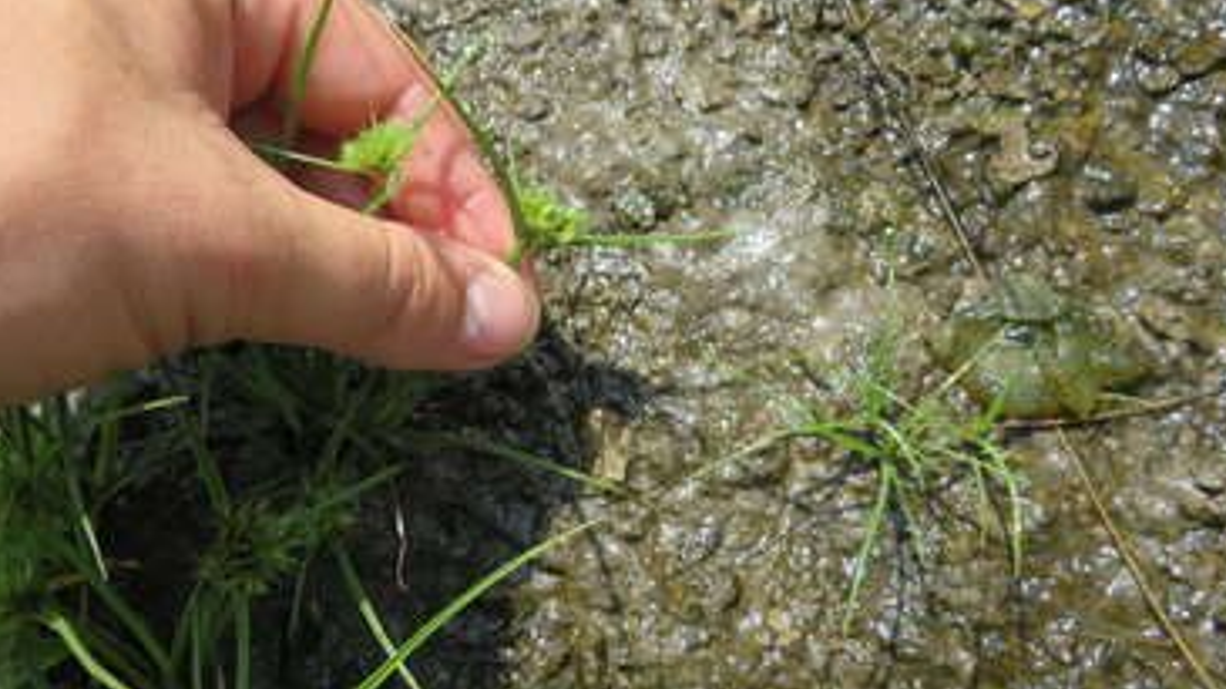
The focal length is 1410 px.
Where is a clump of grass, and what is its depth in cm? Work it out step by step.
Position in the image: (905, 452)
Edges: (801, 368), (1022, 525)
Size in the image = √((1022 - 801)² + (525 - 368)²) = 271 px
Actual size ≈ 6.0 cm
Depth = focal length · actual size / size in the image = 1410 · 6.0 / 271 = 31.2 cm
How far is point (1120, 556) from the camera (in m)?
0.30
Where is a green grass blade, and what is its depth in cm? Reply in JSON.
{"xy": [461, 606], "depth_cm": 29.6}
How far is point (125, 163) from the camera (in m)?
0.24
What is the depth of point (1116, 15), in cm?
33.4
